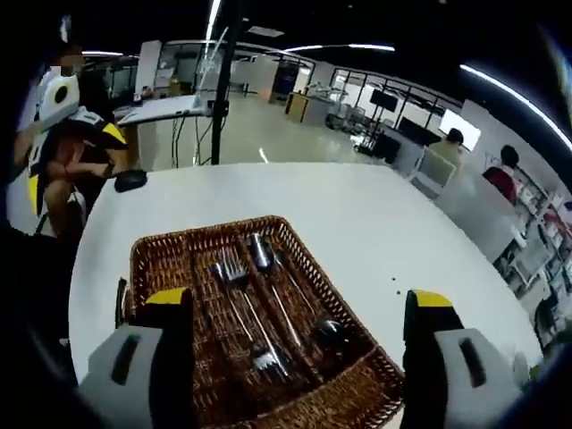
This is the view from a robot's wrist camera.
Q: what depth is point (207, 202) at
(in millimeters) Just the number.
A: 330
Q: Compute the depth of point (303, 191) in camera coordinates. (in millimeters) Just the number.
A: 424
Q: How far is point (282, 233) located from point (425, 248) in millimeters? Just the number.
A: 351
